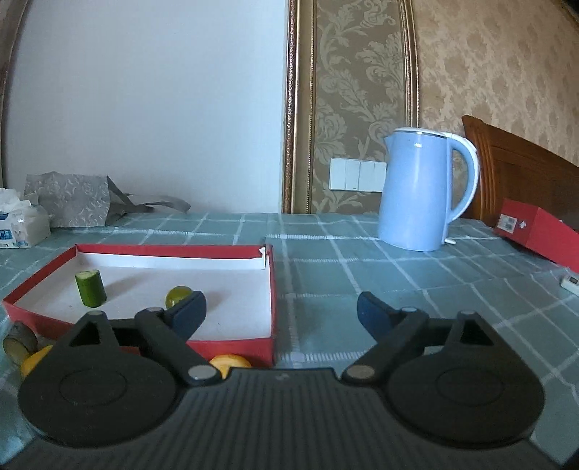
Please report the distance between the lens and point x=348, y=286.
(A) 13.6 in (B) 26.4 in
A
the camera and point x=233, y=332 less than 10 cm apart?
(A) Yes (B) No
B
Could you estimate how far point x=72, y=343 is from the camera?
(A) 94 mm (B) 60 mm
B
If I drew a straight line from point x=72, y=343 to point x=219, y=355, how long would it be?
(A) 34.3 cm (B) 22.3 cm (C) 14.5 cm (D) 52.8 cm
C
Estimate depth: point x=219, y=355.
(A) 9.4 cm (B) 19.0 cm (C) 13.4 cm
B
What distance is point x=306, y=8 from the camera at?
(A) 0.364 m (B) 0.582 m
B
